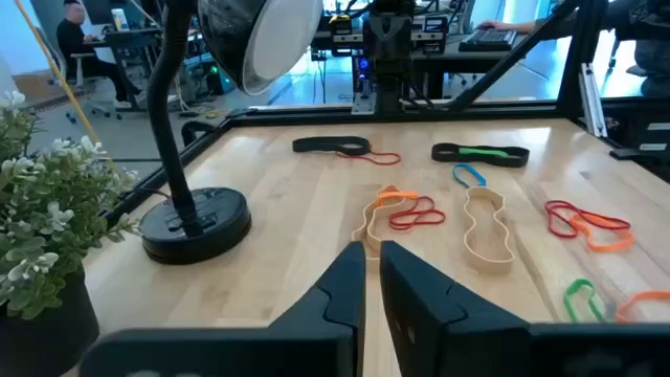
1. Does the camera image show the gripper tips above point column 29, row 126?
no
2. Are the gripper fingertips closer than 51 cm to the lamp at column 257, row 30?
yes
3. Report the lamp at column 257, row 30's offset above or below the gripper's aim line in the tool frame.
8.2 cm up
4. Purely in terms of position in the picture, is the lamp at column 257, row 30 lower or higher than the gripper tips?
higher
